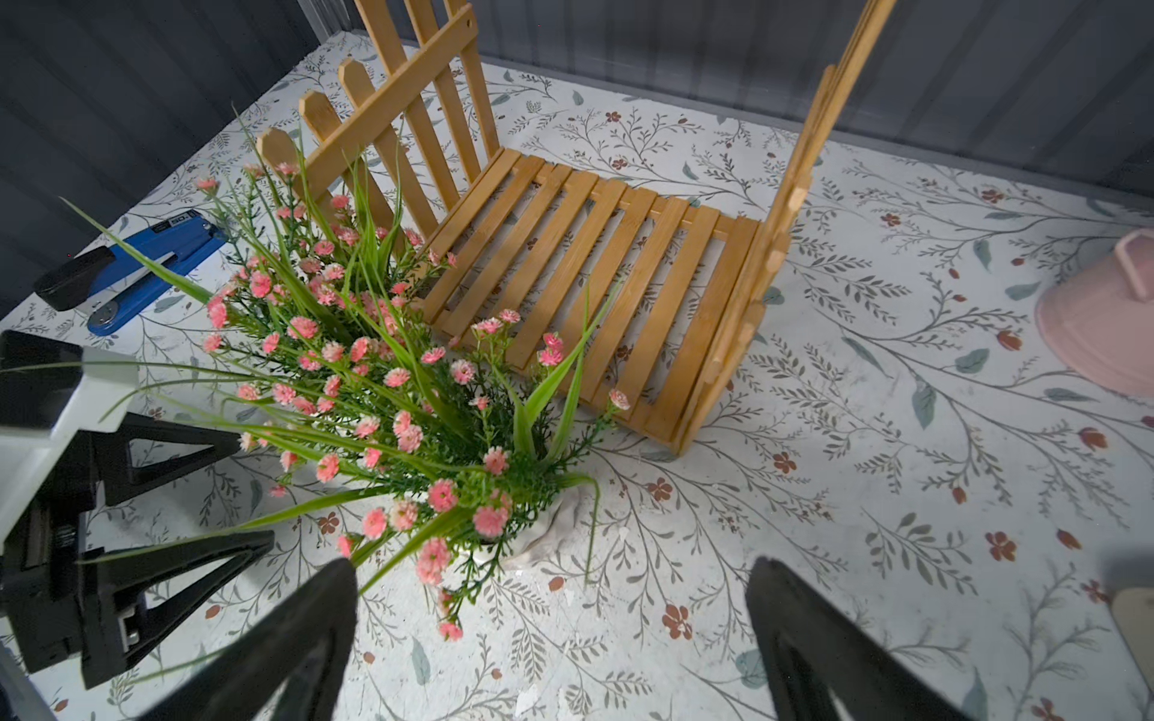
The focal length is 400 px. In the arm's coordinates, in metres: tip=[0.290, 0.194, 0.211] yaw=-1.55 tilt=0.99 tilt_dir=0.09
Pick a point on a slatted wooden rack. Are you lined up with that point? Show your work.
Slatted wooden rack: pixel (671, 411)
Where the gripper would land if lowered straight down: (595, 601)
Gap right in the image ≈ 0.059 m
Gap up in the image ≈ 0.113 m
Image right, in the arm's axes = (cos(yaw), sin(yaw)) = (cos(-1.55), sin(-1.55)) = (0.021, -1.000)
Image up, in the arm's axes = (-sin(yaw), cos(yaw)) = (1.000, 0.021)
Move = gap right * image right + gap up * image up = 0.059 * (0.021, -1.000) + 0.113 * (1.000, 0.021) = (0.114, -0.057) m
Goal = tip + move = (0.290, 0.194) + (0.114, -0.057) = (0.404, 0.137) m
Length of the move = sqrt(0.114^2 + (-0.057)^2) = 0.127 m
Lined up (within 0.02 m)? 0.127 >= 0.02, so no
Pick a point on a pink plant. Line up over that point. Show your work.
Pink plant: pixel (442, 499)
Where the gripper would land if lowered straight down: (595, 601)
Gap right in the image ≈ -0.050 m
Gap up in the image ≈ 0.028 m
Image right, in the arm's axes = (cos(yaw), sin(yaw)) = (cos(-1.55), sin(-1.55)) = (0.021, -1.000)
Image up, in the arm's axes = (-sin(yaw), cos(yaw)) = (1.000, 0.021)
Move = gap right * image right + gap up * image up = -0.050 * (0.021, -1.000) + 0.028 * (1.000, 0.021) = (0.027, 0.051) m
Goal = tip + move = (0.290, 0.194) + (0.027, 0.051) = (0.317, 0.245) m
Length of the move = sqrt(0.027^2 + 0.051^2) = 0.058 m
Lined up before the move (within 0.02 m)? 0.058 >= 0.02, so no
